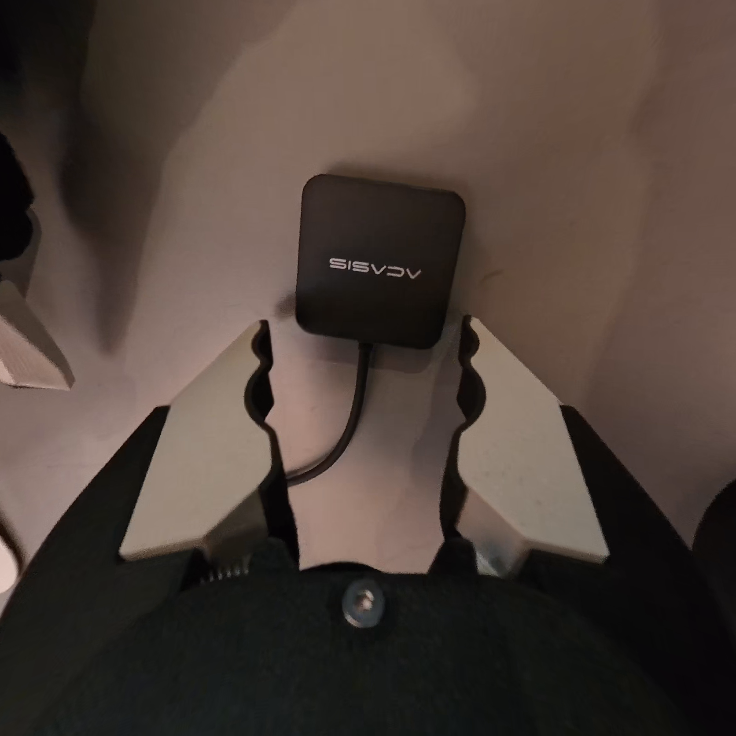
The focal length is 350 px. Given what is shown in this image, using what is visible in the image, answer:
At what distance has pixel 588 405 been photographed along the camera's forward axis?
0.164 metres

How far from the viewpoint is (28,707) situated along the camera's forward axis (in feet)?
0.146

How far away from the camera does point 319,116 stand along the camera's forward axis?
5.11 inches

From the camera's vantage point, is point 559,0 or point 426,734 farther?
point 559,0

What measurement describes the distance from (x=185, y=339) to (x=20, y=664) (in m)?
0.134

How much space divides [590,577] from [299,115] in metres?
0.159

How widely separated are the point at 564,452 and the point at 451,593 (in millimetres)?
42

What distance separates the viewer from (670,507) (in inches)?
7.10

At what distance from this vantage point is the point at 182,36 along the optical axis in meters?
0.123

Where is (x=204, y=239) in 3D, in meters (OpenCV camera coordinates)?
(-0.069, -0.055, 0.148)

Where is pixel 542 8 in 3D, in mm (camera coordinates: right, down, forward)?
(58, -121, 115)

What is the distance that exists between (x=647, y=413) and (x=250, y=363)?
17.4 centimetres

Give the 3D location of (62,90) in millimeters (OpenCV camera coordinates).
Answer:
(-116, -106, 131)

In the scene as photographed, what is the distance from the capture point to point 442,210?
0.127 m

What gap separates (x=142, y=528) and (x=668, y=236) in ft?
0.627

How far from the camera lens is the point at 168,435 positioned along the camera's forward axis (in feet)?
0.265

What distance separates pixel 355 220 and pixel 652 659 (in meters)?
0.131

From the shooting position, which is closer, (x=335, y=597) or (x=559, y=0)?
(x=335, y=597)

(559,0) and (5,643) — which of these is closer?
(5,643)

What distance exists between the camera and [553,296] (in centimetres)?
14.8

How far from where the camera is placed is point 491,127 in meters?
0.128
